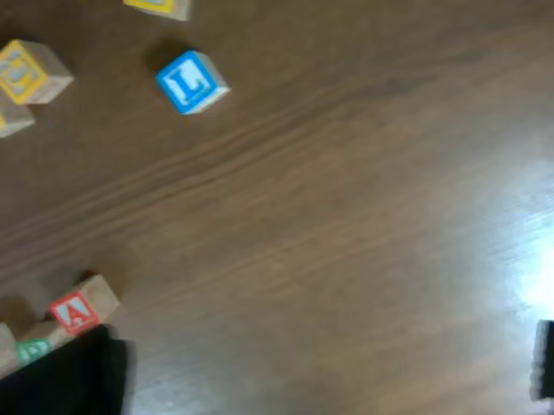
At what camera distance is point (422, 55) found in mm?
282

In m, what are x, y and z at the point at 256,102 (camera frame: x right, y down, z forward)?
(-0.014, -0.076, 0.305)

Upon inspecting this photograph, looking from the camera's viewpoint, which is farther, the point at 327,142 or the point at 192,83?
the point at 327,142

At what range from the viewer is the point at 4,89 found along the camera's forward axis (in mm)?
294

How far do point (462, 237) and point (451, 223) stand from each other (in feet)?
0.047

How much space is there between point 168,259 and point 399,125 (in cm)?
20.6

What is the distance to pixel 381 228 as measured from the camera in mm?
317

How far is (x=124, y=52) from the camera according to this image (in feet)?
1.011

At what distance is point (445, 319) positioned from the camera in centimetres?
33.0

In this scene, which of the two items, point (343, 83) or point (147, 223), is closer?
point (343, 83)

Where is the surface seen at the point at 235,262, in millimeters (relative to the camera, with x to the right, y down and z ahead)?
(-32, 43, 340)

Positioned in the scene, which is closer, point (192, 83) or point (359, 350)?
point (192, 83)

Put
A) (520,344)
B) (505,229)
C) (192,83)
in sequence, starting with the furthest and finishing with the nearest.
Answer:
(520,344)
(505,229)
(192,83)

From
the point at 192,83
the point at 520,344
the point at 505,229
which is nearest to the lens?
the point at 192,83

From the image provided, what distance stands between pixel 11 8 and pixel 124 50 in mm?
85

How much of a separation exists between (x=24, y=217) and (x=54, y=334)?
0.096m

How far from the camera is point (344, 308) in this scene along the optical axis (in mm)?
338

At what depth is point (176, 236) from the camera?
340 mm

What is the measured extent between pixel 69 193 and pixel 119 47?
11.9 cm

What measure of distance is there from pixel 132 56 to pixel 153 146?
0.214 ft

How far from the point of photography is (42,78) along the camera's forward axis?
0.947 feet

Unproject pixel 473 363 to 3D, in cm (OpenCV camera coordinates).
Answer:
(16.2, 12.8, 33.7)

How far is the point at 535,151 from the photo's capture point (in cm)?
28.8
